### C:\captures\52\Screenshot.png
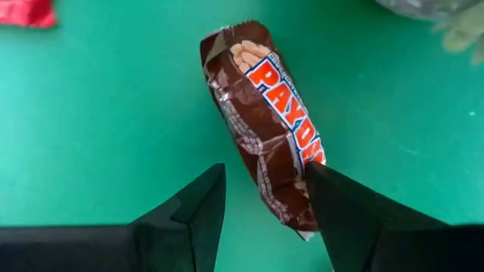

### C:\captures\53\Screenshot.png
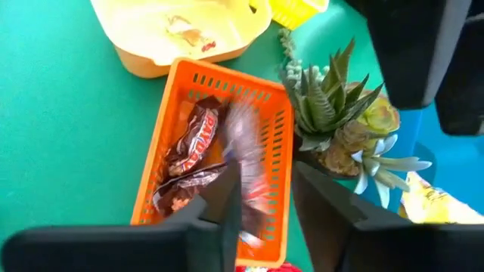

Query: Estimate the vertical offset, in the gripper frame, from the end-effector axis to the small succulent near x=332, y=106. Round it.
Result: up by 0.01 m
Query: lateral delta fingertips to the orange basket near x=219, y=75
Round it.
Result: left by 0.03 m
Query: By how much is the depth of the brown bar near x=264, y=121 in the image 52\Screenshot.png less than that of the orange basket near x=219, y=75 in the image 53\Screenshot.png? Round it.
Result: 0.12 m
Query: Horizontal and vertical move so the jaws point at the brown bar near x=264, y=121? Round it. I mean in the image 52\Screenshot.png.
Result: left by 0.00 m, up by 0.03 m
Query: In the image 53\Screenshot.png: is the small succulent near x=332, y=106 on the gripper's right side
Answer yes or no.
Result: yes
